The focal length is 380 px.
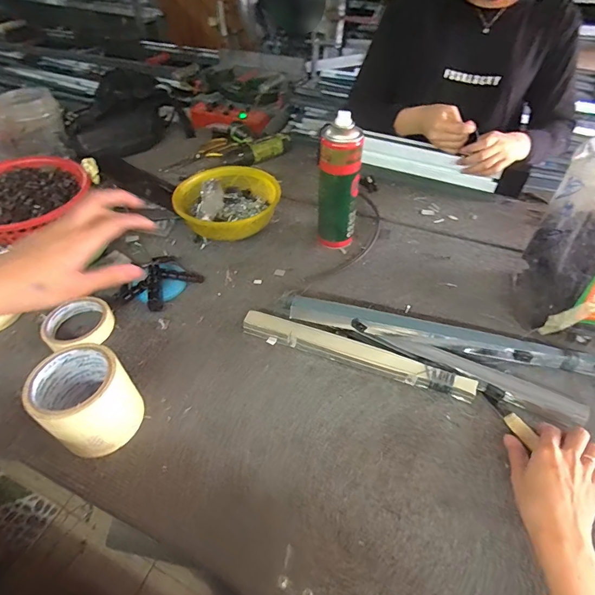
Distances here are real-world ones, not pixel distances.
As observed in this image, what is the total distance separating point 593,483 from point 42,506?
1.572m

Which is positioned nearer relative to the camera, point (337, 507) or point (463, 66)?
point (337, 507)

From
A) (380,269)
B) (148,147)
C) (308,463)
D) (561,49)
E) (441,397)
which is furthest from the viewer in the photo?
(148,147)

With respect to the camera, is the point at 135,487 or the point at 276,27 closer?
the point at 135,487

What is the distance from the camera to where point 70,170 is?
2.093 ft

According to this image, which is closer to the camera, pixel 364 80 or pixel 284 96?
pixel 364 80

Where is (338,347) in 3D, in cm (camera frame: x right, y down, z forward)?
(5.7, 6.8, 52.1)

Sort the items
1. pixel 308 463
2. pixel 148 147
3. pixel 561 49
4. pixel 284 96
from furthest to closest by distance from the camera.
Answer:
pixel 284 96
pixel 148 147
pixel 561 49
pixel 308 463

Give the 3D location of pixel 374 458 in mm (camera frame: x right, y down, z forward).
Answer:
(88, 183, 432)

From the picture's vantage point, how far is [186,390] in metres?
0.496

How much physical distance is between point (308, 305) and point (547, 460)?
1.035 ft

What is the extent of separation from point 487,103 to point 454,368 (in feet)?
2.122

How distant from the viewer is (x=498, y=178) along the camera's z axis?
0.757 meters

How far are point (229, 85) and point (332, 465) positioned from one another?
221.8 cm

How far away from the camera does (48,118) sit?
0.866 m

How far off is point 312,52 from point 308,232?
157.7 cm

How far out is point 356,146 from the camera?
0.566m

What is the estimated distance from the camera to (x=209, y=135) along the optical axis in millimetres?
1065

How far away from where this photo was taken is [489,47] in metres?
0.795

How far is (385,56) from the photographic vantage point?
0.860m

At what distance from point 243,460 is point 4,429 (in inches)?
11.66

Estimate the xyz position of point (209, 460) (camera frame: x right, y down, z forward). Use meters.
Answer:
(-0.100, 0.185, 0.433)

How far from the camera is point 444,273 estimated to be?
0.638 m
